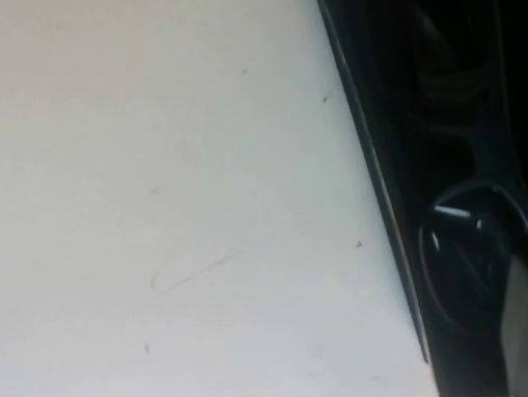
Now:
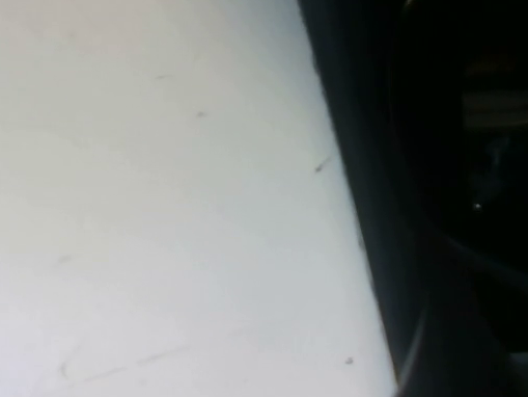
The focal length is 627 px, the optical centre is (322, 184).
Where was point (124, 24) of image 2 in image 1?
[194, 16]
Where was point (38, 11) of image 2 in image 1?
[139, 13]
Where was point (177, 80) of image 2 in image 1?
[228, 48]
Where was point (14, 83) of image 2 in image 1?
[122, 62]
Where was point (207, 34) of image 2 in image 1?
[246, 17]
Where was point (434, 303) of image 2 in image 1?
on the gripper
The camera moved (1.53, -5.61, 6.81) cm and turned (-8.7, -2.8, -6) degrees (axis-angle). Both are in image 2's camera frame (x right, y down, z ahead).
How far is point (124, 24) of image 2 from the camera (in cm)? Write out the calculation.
Same point in image 1: (194, 16)
Lens distortion: small
Corrected for the turn = (194, 16) rotated by (8.7, 2.8, 6) degrees = (244, -101)
Parallax in y = -101 - 24 = -125 px
Pixels from centre = -101 - 184 = -285 px
Depth = (focal length * move down - pixels from centre * move ahead) / parallax = (627 * (-5.61) - (-285) * 6.81) / (-125) = (-3517.47 - (-1940.85)) / (-125) = -1576.62 / (-125) = 12.6 cm
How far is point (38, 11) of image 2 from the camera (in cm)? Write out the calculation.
Same point in image 1: (139, 13)
Lens distortion: small
Corrected for the turn = (139, 13) rotated by (8.7, 2.8, 6) degrees = (187, -109)
Parallax in x = 187 - 38 = 149 px
Pixels from centre = 187 - 322 = -135 px
Depth = (focal length * move right - pixels from centre * move ahead) / parallax = (627 * 1.53 - (-135) * 6.81) / 149 = (959.31 - (-919.35)) / 149 = 1878.66 / 149 = 12.6 cm
